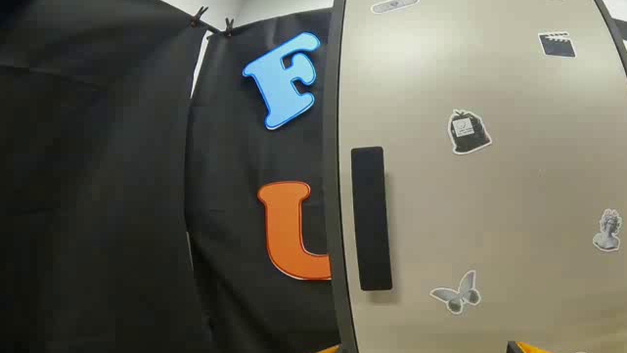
Q: How far away does the spot at pixel x=579, y=348 sit from the point where this was shot (centimetres)? Tell me briefly.
A: About 19.6cm from the camera.
Q: What's the z-distance of the cabinet door at x=495, y=208 from the camera (centimetres)? Tell me briefly.
A: 26.0cm, roughly.
Q: Compute the depth of the spot at pixel x=261, y=269 in camera coordinates. I need it in centimetres. Tell me briefly.
A: 83.3cm.
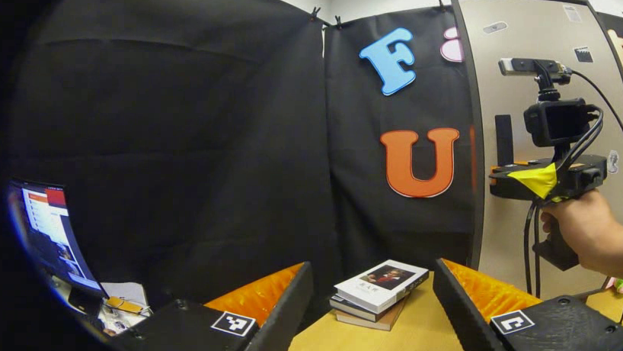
Q: How far away does the tall grey cabinet at x=500, y=90 sit from the point where this was shot (centimetres)? Tell me briefly.
A: About 31.8cm from the camera.
Q: What's the z-distance of the handle at x=503, y=140 from the camera (centimetres)? Tell me briefly.
A: 31.9cm, roughly.
Q: Compute the depth of the spot at pixel x=567, y=45 in camera coordinates. I need it in centimetres. Tell me briefly.
A: 20.4cm.
